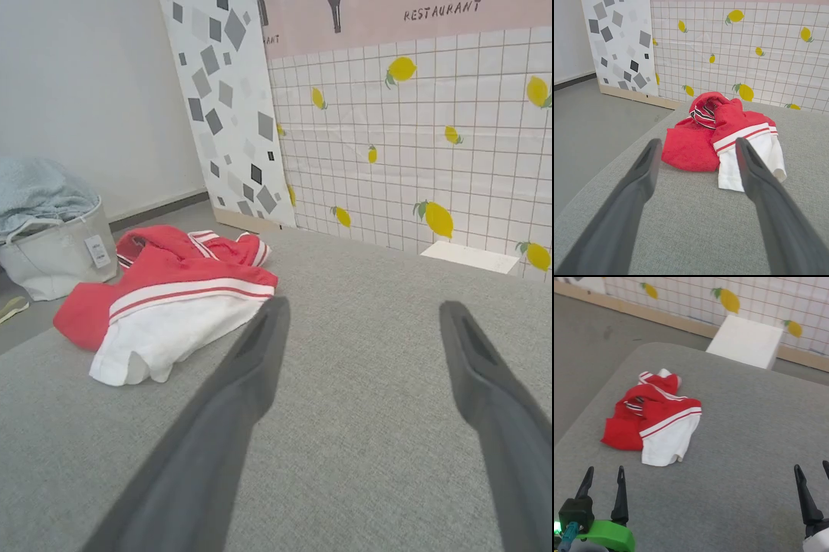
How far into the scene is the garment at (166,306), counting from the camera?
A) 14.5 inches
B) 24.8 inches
A)
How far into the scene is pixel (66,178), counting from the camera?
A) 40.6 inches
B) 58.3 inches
B)
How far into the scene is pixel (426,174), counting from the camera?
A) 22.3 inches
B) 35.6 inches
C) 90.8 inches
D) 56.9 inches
B)
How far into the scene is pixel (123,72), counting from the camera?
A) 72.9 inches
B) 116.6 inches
A)
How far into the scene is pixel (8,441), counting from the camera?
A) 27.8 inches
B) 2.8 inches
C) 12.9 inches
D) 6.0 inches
C)
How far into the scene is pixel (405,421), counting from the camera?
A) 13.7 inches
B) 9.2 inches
B)
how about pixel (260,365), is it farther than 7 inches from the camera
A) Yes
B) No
B)
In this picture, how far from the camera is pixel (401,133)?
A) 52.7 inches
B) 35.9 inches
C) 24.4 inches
B)
